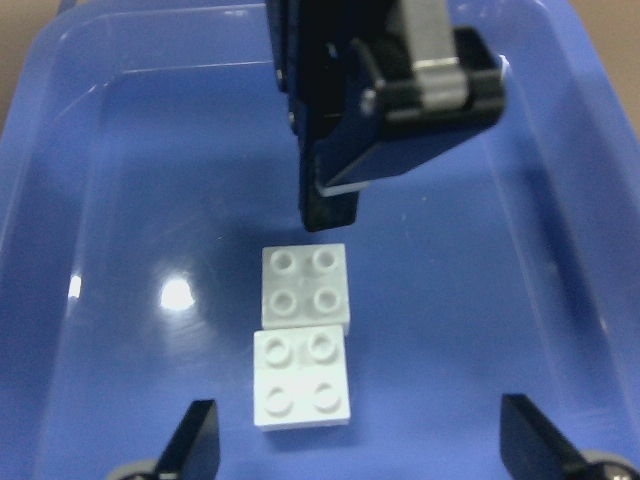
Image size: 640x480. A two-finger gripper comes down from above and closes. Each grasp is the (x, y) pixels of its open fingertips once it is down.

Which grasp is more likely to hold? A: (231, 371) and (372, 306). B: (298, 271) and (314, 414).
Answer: A

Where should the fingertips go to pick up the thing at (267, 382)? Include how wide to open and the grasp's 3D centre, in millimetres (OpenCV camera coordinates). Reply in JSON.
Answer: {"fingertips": [[233, 339], [378, 337]], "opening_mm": 56, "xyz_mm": [-6, 37, 179]}

